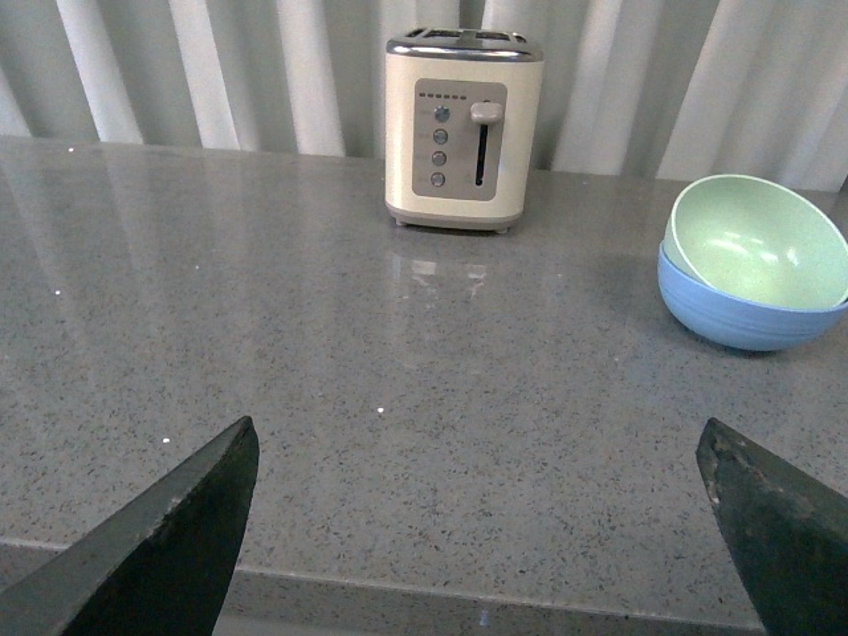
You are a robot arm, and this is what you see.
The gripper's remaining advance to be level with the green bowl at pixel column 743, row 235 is 34.5 cm.
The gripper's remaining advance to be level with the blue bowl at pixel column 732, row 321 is 24.0 cm.
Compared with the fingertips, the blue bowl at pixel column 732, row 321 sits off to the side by 20.6 cm to the right.
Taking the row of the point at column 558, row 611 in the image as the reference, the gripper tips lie above it.
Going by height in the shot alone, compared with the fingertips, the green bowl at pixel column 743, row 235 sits higher.
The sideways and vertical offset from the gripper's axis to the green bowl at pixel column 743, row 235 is 26.3 cm to the right and 8.6 cm down.
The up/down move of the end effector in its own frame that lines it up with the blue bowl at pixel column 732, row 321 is 11.0 cm down.
